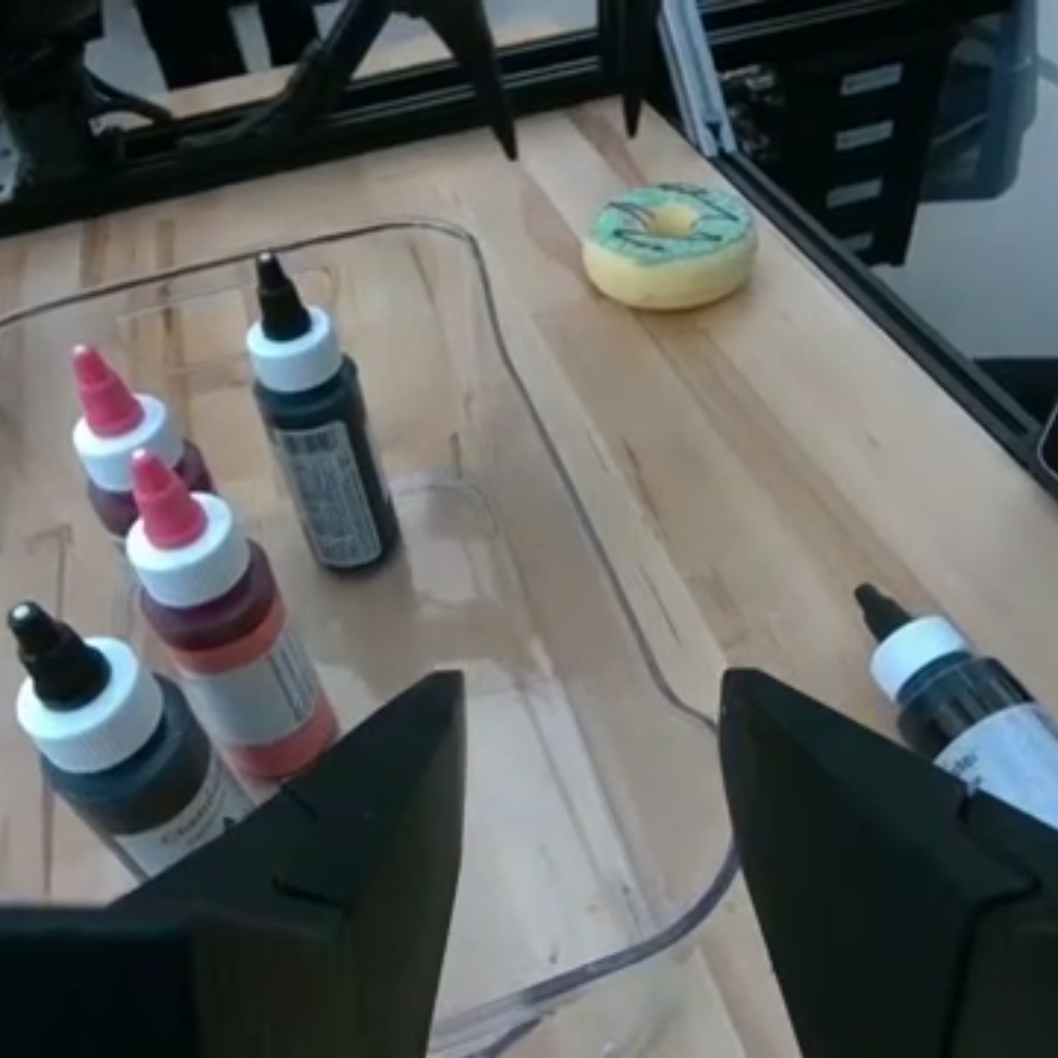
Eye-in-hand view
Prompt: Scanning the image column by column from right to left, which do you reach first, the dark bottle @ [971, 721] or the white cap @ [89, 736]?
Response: The dark bottle.

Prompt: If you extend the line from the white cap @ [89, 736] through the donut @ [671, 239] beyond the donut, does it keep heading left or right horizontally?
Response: Right.

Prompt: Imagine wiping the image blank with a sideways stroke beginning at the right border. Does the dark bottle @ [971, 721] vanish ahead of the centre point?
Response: Yes.

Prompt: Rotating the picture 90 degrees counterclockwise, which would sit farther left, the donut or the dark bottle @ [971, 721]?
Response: The donut.

